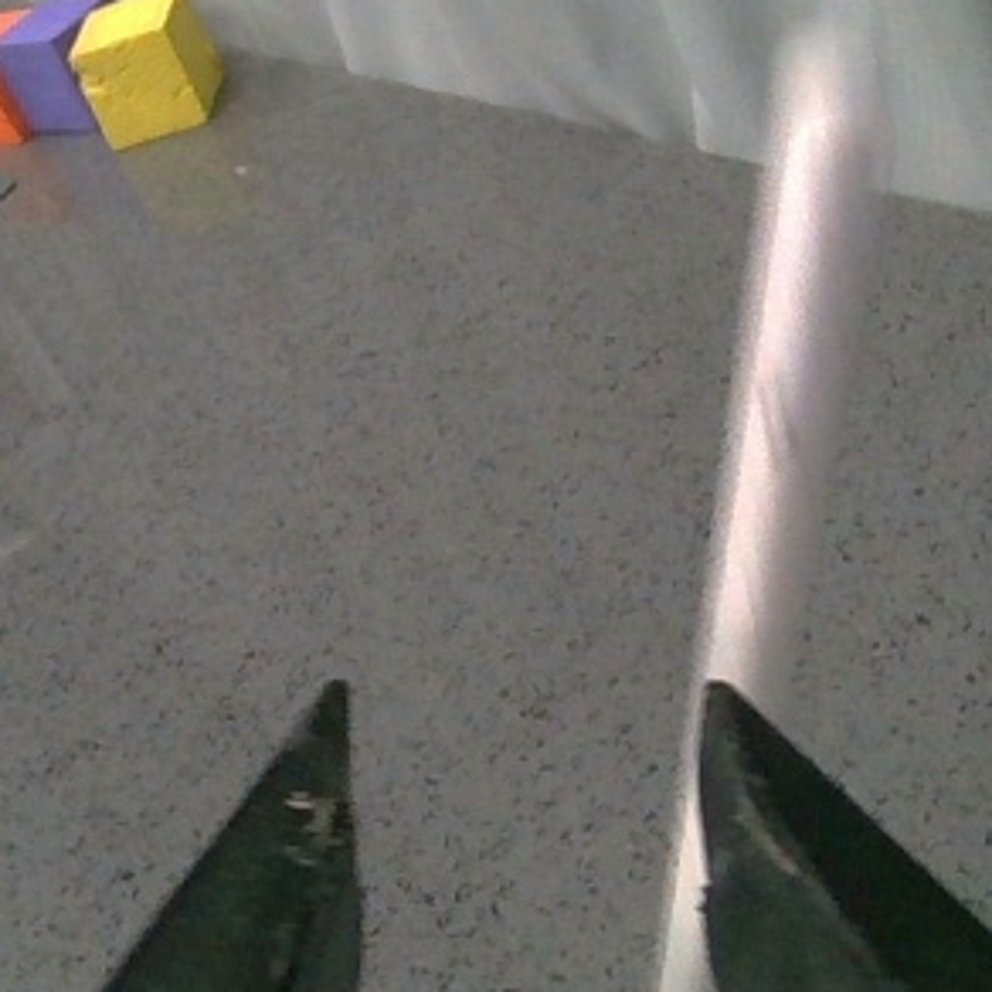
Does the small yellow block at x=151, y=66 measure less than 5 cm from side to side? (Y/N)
N
